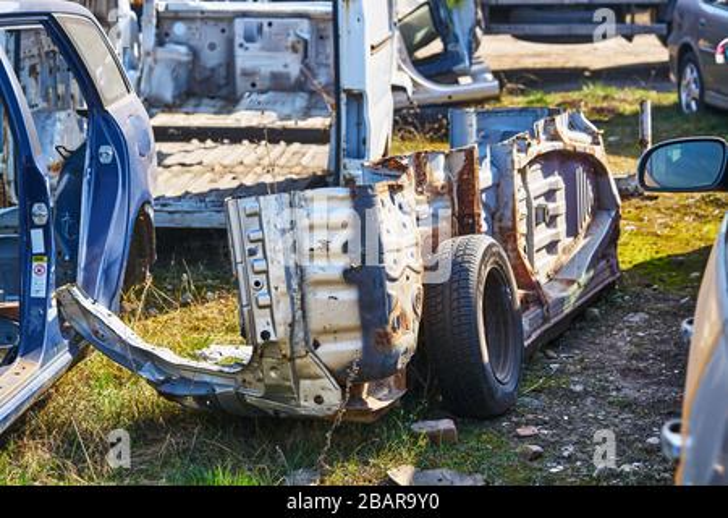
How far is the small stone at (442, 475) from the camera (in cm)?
729.1
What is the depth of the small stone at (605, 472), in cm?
743.5
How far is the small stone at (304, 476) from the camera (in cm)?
729.4
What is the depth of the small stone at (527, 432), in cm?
803.8
